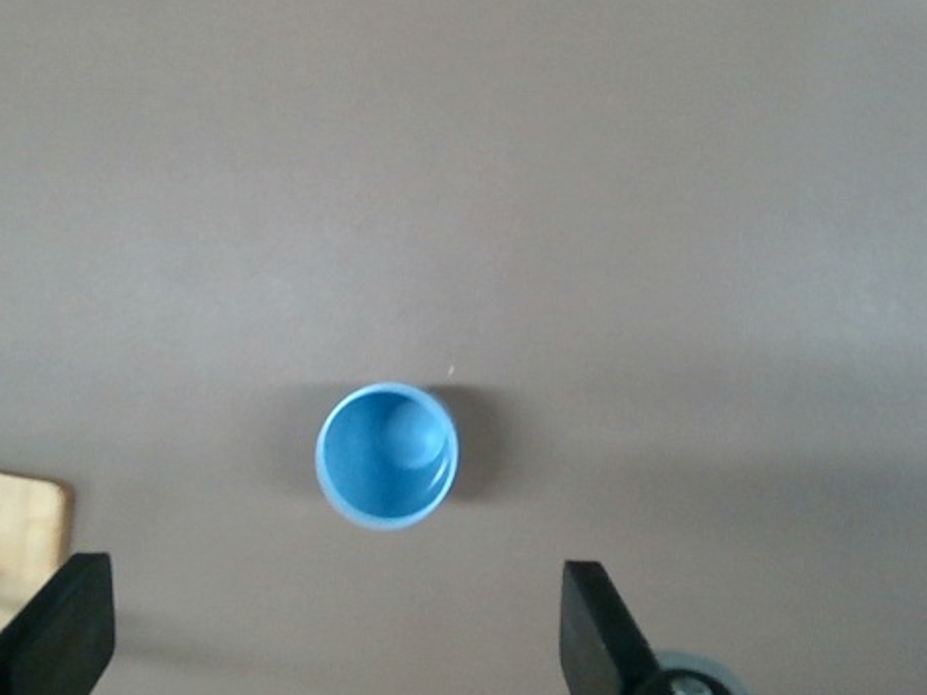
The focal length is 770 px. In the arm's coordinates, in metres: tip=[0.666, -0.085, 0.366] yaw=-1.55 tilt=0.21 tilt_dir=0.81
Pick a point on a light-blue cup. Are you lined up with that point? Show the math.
Light-blue cup: pixel (386, 457)
Spot straight below the gripper: (446, 446)
Error right in the picture ≈ -0.046 m
Error up in the picture ≈ -0.015 m
Picture right, in the arm's axes = (cos(yaw), sin(yaw)) = (cos(-1.55), sin(-1.55)) = (0.021, -1.000)
Picture up, in the arm's axes = (-sin(yaw), cos(yaw)) = (1.000, 0.021)
Move = error right × picture right + error up × picture up = -0.046 × (0.021, -1.000) + (-0.015) × (1.000, 0.021) = (-0.016, 0.046) m
Target = tip + move = (0.666, -0.085) + (-0.016, 0.046) = (0.650, -0.039) m
Distance to move = √((-0.016)² + 0.046²) = 0.049 m
Lined up (within 0.02 m)? 0.049 ≥ 0.02, so no
